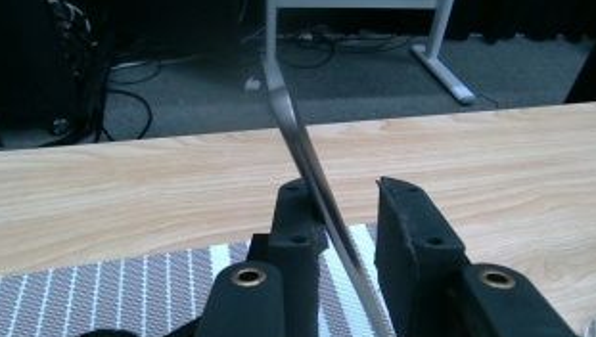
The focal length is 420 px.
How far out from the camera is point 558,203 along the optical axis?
0.305 metres

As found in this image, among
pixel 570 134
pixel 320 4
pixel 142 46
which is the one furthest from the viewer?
pixel 142 46

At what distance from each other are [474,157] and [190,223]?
0.232 metres

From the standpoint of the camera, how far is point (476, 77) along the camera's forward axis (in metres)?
1.832

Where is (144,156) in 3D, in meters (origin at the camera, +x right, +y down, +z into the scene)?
(-0.116, -0.009, 0.318)

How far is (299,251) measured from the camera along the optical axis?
0.246ft

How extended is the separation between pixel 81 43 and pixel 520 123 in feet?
4.596

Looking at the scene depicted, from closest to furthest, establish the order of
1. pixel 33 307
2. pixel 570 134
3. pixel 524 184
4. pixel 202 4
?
pixel 33 307 < pixel 524 184 < pixel 570 134 < pixel 202 4

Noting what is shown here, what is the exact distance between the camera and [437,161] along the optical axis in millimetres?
334

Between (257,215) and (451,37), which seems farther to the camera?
(451,37)

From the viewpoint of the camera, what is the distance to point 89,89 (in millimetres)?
1340

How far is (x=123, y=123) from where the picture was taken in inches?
54.72

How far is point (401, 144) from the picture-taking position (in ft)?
1.146

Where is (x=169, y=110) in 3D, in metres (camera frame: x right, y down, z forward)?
(-0.446, -0.202, 1.466)

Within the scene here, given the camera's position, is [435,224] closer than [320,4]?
Yes

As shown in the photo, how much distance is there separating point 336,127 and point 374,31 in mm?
1883

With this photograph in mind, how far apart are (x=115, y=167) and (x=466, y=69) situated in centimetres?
186.4

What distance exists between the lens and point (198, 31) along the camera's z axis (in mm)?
1510

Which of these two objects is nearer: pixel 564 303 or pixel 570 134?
pixel 564 303

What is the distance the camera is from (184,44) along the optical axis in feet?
5.170

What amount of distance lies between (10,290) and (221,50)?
54.36 inches

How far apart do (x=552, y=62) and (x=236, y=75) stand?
1.540 meters

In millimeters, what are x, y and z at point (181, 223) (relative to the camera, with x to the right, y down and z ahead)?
(-75, 36, 269)
